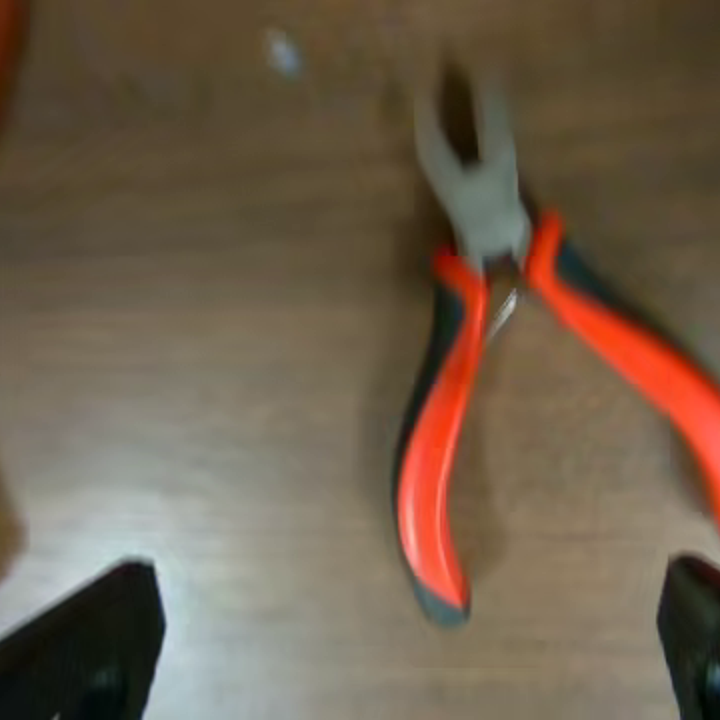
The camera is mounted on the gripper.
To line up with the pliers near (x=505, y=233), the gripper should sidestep right.
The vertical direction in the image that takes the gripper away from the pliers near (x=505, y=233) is down.
